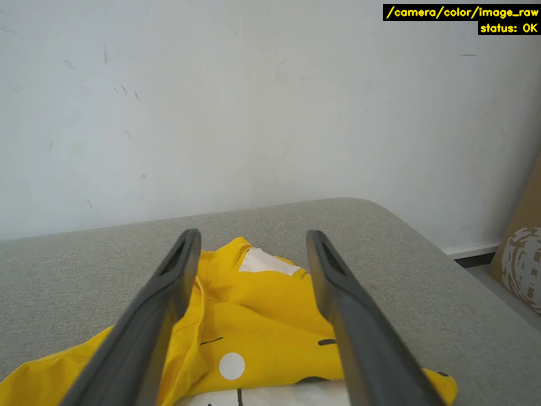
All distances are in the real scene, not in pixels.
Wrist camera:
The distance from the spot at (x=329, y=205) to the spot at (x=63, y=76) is 50.2 centimeters.
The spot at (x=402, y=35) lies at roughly 50.3 centimeters from the camera.
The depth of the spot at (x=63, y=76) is 43.7 centimeters.
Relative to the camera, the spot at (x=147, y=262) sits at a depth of 34.5 centimeters.
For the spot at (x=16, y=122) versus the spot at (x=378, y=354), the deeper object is the spot at (x=16, y=122).
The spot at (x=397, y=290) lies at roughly 30.6 centimeters from the camera.
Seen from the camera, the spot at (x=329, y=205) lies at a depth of 49.8 centimeters.
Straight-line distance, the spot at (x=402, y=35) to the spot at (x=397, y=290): 45.2 centimeters.
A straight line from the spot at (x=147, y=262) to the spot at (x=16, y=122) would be 38.5 centimeters long.
